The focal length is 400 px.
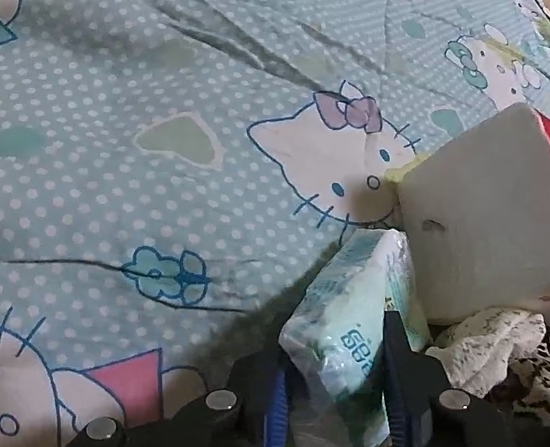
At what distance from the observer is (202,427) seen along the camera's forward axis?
0.072 meters

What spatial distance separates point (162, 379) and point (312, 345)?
5.7cm

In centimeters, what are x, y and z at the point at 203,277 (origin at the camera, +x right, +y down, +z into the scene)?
(-2.4, 1.8, 13.1)

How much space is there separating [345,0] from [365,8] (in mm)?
16

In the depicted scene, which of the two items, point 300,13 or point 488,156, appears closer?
point 488,156

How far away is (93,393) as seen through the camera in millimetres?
108

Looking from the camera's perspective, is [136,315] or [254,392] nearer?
[254,392]

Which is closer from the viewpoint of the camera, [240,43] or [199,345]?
[199,345]

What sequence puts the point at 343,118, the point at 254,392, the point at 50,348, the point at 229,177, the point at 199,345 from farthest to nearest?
the point at 343,118, the point at 229,177, the point at 199,345, the point at 50,348, the point at 254,392

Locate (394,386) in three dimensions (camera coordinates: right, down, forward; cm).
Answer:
(2.6, 3.8, 8.3)

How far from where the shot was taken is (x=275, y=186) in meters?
0.156

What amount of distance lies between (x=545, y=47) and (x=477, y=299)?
0.395 metres

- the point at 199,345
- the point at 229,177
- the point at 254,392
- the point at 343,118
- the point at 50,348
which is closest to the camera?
the point at 254,392

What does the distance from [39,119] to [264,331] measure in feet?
0.363

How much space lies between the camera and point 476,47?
267 mm

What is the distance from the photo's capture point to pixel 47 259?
4.31 inches

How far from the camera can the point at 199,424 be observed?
0.238 feet

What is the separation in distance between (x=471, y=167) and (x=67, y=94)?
0.528ft

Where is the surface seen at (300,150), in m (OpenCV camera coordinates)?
(0.010, -0.031, 0.167)

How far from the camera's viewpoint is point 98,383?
0.109 metres

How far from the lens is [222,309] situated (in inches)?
5.17

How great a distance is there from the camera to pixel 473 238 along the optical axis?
0.460ft

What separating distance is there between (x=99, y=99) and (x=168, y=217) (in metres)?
0.054
